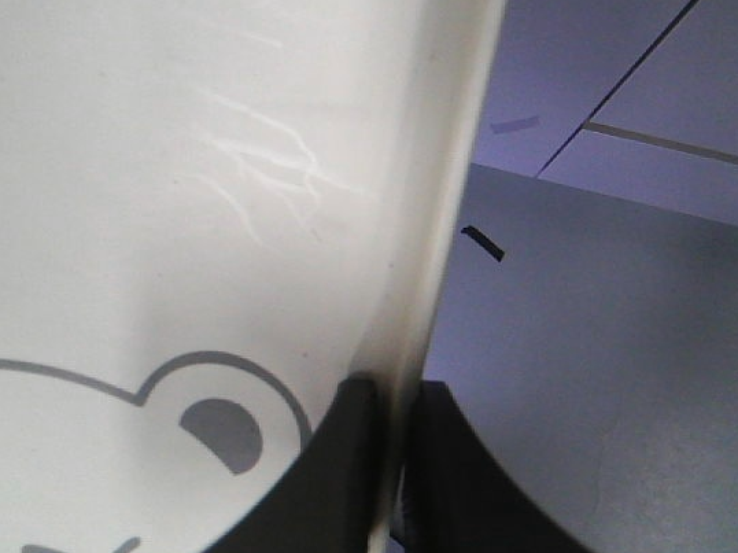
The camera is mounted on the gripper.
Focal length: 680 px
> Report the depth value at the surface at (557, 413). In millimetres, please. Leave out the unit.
1090
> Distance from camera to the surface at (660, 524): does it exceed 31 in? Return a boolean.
True
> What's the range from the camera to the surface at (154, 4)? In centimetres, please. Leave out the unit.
11.4
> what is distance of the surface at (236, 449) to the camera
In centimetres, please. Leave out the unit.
13.4
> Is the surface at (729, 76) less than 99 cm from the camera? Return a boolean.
True
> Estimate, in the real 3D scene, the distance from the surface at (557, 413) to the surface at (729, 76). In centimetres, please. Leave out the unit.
72.6
